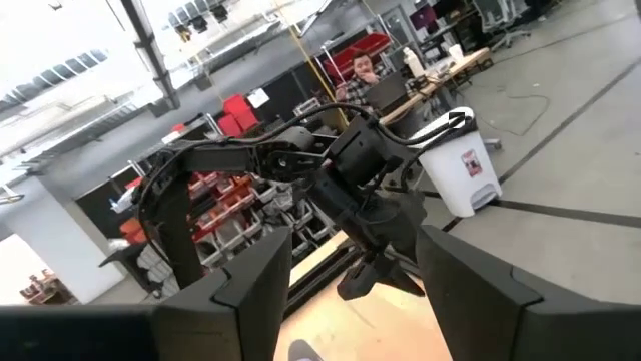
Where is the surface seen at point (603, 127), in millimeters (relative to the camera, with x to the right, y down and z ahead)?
(1876, -360, 2126)

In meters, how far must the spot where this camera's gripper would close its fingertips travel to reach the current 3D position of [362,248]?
0.316

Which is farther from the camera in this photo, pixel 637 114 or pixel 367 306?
pixel 637 114

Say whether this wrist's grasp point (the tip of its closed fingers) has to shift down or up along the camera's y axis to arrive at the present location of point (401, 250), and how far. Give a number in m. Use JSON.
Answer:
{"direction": "down", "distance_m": 0.067}

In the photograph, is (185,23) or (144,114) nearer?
(185,23)

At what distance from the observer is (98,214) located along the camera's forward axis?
4.019m

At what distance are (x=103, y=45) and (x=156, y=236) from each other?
379.8cm

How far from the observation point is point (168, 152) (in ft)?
1.506

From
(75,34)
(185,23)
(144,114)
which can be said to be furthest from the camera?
(144,114)

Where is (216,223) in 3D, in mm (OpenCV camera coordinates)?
(-713, 280, 2200)

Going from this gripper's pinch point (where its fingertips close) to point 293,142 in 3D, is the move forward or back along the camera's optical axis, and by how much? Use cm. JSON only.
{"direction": "forward", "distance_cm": 29.8}

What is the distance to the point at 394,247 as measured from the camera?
1.338ft

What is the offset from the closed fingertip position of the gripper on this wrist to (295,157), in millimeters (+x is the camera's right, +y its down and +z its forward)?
(-42, -48, 285)

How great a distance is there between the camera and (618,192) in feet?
5.222

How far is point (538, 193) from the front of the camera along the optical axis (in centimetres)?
192.7

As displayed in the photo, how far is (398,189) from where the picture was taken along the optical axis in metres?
0.391

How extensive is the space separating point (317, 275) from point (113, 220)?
425.0 cm

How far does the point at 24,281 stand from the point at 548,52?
7.203m

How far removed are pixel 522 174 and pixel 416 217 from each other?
2.202 metres

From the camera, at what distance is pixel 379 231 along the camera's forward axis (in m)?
0.389

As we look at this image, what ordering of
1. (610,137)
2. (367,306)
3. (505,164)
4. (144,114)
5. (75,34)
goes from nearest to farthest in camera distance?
(367,306) < (610,137) < (505,164) < (75,34) < (144,114)

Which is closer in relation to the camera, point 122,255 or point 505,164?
point 505,164

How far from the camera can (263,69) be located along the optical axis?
4.479 m

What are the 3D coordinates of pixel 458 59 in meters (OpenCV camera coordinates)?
(1.193, -1.065, 2.800)

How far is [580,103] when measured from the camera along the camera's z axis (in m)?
2.581

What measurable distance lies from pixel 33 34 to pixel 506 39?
5.606 meters
